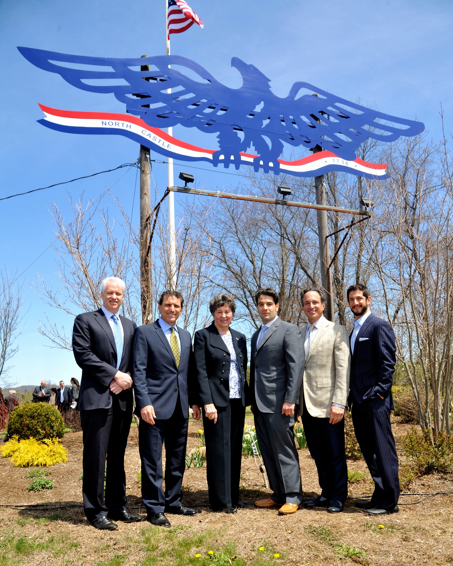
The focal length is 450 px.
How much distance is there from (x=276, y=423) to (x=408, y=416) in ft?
20.7

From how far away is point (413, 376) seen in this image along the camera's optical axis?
636cm

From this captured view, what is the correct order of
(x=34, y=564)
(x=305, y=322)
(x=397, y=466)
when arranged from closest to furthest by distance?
(x=34, y=564), (x=397, y=466), (x=305, y=322)

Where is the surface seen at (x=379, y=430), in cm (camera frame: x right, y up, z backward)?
(132, -127, -389)

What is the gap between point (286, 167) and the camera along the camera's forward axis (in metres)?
9.82

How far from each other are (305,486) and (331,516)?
3.72ft

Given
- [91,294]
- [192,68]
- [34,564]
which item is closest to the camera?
[34,564]

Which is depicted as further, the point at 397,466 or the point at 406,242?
the point at 406,242

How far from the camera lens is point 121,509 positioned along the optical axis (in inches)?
152

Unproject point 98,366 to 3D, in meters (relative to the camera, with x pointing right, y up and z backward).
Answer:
(-1.04, -0.68, -3.70)

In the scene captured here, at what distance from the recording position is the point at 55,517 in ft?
13.2

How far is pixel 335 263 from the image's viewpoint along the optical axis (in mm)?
16875

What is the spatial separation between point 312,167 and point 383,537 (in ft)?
27.1

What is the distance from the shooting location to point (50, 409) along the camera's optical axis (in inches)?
325

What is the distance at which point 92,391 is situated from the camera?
367 centimetres

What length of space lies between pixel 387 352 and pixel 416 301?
104 inches

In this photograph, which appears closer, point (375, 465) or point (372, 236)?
point (375, 465)

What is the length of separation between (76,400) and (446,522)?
10.9 meters

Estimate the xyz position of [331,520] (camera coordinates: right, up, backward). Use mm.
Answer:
(847, -1911, -3641)

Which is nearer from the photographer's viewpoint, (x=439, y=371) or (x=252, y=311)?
(x=439, y=371)

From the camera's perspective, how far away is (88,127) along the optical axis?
25.0ft

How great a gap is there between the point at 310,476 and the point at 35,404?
5.37m

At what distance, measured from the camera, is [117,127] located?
25.6 ft
